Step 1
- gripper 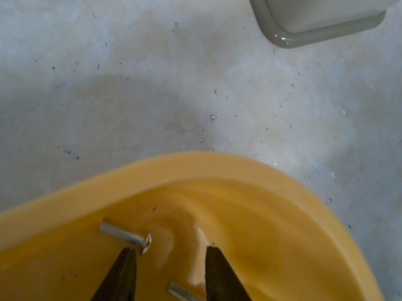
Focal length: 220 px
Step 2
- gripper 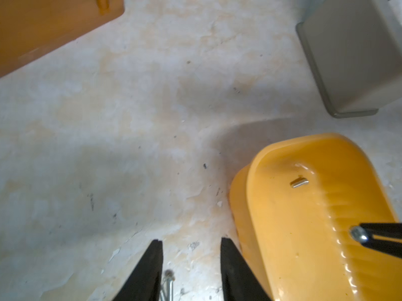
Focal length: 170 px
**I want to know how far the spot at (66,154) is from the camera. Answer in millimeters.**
About 178 millimeters from the camera.

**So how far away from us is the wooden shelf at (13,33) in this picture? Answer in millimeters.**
195 millimeters.

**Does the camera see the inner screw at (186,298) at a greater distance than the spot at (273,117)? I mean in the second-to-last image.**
no

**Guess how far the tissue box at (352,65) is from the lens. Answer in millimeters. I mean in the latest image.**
The tissue box at (352,65) sits about 257 millimeters away.

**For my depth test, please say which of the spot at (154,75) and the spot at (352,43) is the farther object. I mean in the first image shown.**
The more distant is the spot at (352,43).

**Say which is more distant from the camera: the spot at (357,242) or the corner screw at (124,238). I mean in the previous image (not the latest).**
The spot at (357,242), by depth.

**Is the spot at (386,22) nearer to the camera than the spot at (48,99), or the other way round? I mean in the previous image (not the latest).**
The spot at (48,99) is closer.

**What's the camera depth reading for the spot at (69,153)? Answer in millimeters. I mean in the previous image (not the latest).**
Depth: 94 millimeters.

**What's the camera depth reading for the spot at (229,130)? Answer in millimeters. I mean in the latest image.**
That's 233 millimeters.

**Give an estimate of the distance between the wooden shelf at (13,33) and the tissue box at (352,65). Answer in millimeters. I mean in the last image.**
About 456 millimeters.

